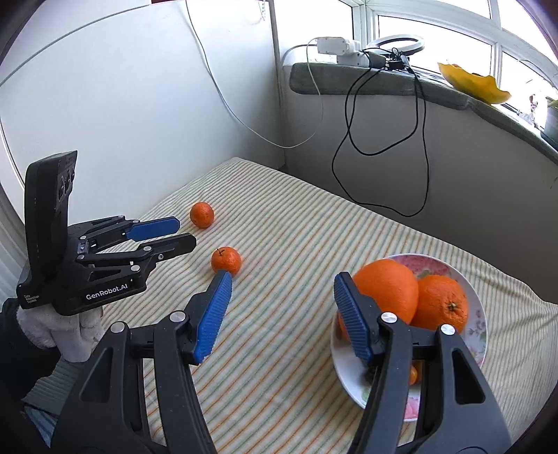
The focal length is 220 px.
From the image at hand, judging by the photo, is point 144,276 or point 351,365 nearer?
point 144,276

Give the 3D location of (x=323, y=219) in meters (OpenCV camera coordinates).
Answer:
(0.061, -0.004, 0.306)

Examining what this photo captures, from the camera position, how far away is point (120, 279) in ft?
0.344

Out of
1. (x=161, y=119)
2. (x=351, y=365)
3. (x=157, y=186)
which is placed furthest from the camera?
(x=157, y=186)

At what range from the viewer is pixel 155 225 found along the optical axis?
191mm

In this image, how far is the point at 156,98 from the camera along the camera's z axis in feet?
0.962

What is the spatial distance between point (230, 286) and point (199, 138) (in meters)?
0.386

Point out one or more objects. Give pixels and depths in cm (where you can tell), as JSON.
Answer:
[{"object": "flowered plate", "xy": [478, 304]}, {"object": "stem", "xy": [220, 253], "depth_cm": 24.4}]

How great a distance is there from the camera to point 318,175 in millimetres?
603

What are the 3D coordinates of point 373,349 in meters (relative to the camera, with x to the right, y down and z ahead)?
(0.033, 0.046, 0.062)

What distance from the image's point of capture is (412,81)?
11.54 inches

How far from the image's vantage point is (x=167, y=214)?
0.352 meters

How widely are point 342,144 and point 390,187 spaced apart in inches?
6.22

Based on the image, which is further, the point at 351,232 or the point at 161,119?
the point at 161,119

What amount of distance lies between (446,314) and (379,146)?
399 millimetres

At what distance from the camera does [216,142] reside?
0.445m

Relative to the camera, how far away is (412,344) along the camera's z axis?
0.056 m

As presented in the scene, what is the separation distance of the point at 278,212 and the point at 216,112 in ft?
0.904
